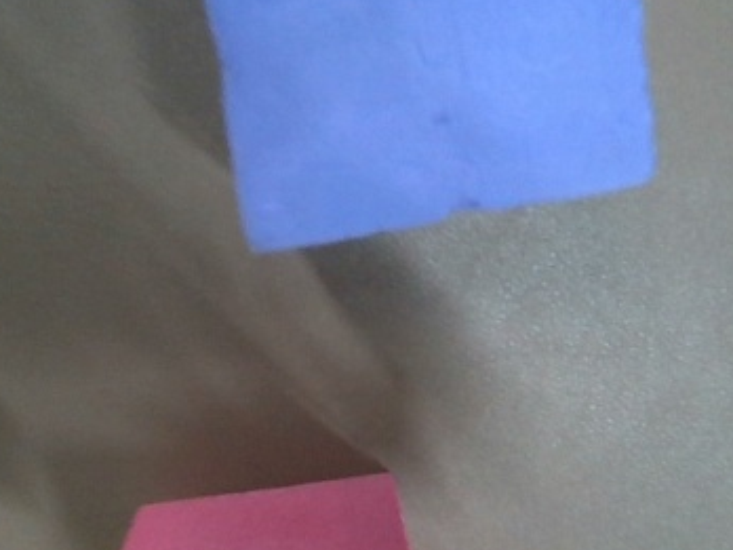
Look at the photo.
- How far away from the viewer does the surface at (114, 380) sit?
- 17.7 cm
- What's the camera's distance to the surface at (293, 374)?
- 18.0 cm
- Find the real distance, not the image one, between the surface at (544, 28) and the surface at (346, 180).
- 3.4 cm
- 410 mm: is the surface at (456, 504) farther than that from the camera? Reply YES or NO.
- NO
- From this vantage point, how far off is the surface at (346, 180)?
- 11.5 cm
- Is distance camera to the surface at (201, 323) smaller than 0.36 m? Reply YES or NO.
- YES
